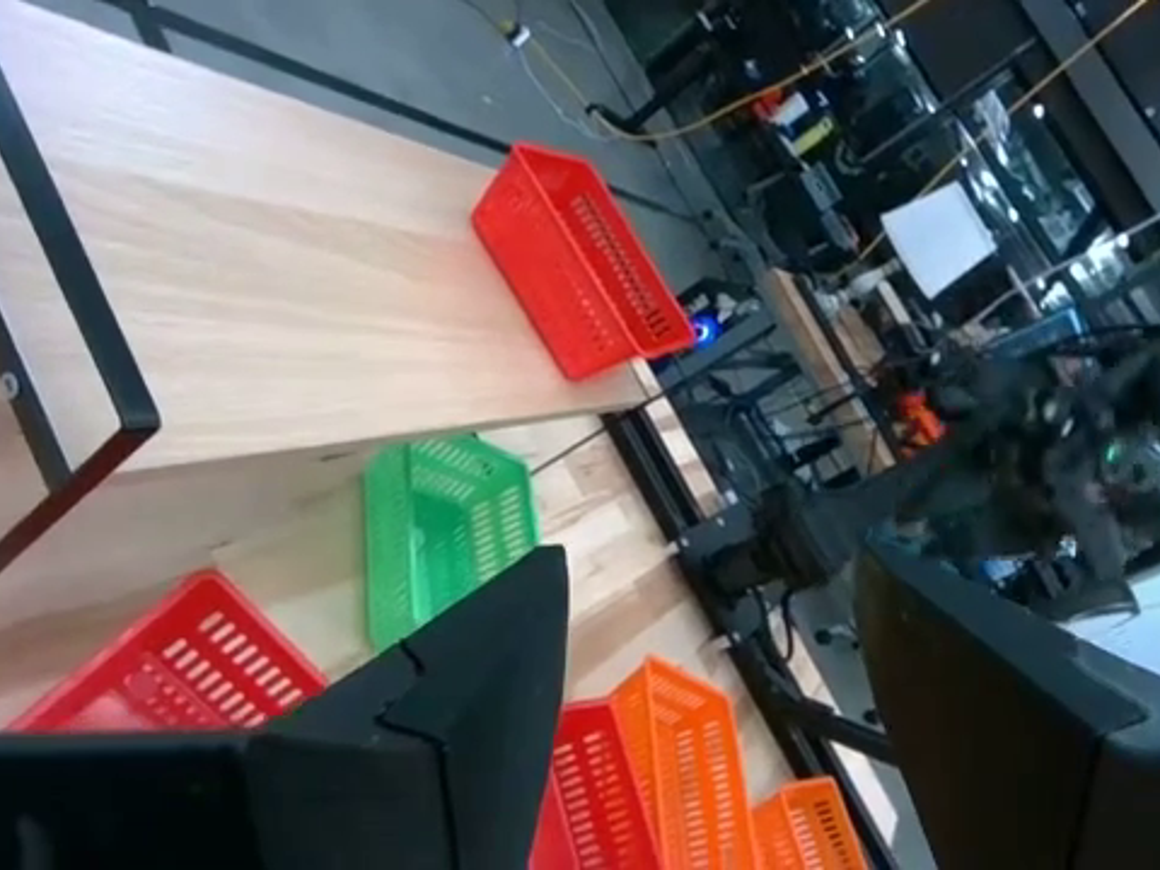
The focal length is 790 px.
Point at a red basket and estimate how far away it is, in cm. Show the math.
Position in the image: (552, 228)
Edge pixels: (510, 157), (632, 357)
Apparent span = √((632 - 510)² + (357 - 157)²) = 234 px
Actual span ≈ 13.9 cm
Distance = focal length · actual span / apparent span = 790 · 13.9 / 234 = 46.9 cm
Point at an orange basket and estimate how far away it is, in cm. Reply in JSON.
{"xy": [697, 704], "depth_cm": 63.0}
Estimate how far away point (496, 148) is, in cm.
312.5
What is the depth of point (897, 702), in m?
0.090
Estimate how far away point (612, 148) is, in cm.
395.8
